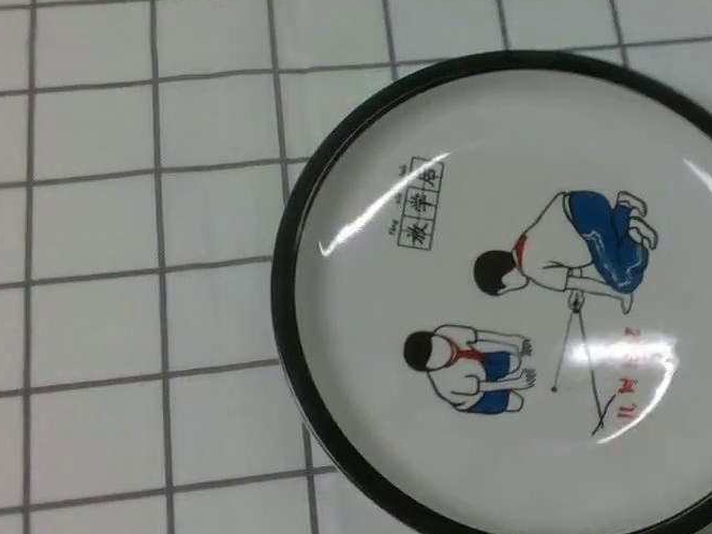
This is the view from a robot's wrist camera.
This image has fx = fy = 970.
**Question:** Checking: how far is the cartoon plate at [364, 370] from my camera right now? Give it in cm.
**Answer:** 33.9cm

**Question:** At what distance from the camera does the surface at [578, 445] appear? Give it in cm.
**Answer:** 32.7cm

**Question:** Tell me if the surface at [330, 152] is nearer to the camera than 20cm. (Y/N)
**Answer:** N

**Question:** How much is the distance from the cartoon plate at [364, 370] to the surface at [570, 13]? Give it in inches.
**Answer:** 6.9in

